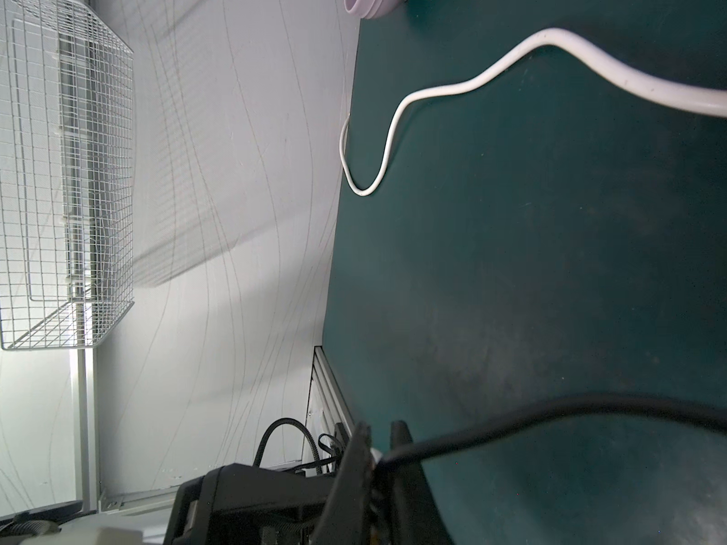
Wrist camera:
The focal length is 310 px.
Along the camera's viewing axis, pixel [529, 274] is 192 millimeters out.
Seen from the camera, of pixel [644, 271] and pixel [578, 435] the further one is pixel [578, 435].
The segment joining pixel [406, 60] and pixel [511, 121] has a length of 210 millimeters.
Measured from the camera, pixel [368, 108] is 468 millimeters away.
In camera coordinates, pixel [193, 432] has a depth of 640 millimeters.
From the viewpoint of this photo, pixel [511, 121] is 214 millimeters away.
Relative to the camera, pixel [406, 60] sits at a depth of 363 millimeters.
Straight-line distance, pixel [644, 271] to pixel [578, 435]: 85 millimeters.
